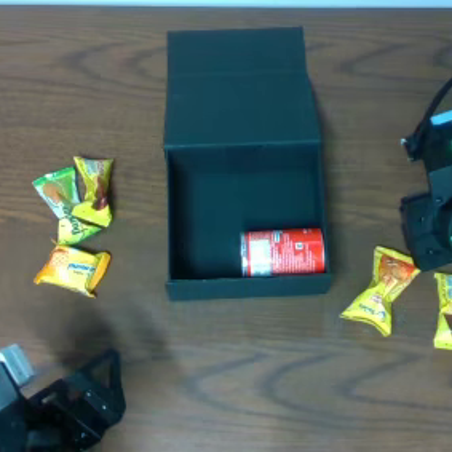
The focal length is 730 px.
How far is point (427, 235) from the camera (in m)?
0.654
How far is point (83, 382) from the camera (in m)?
0.705
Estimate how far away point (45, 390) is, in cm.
80.2
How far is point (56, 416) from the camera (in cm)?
70.2
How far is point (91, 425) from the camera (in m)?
0.707
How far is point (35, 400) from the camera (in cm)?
73.0
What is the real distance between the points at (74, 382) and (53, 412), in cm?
3.4
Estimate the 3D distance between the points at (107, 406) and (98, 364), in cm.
4.9
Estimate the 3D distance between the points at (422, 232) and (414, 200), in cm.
3.3
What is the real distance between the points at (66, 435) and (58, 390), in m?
0.118
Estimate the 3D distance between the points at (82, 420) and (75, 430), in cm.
1.6
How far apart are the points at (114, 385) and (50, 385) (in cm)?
10.2
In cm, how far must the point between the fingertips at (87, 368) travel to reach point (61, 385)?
4.5
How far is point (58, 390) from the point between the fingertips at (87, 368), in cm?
4.7
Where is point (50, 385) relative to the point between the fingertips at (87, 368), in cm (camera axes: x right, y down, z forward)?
-4.3, 2.1, 0.8
